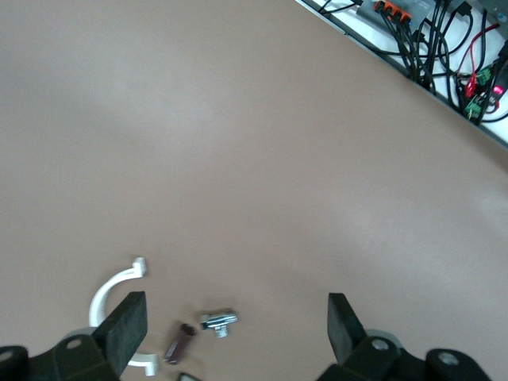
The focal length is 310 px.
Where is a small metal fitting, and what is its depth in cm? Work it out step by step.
Location: (219, 321)
Endpoints: (203, 328), (232, 322)
Size in pixels = √((232 - 203)² + (328 - 322)²) = 30 px
Actual size ≈ 5.0 cm
Depth = focal length · actual size / size in pixels = 310 · 5.0 / 30 = 51.7 cm
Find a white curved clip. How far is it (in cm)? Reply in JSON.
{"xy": [148, 361], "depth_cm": 51.7}
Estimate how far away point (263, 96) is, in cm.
49.8
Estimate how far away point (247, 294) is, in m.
0.528
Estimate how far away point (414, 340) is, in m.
0.541
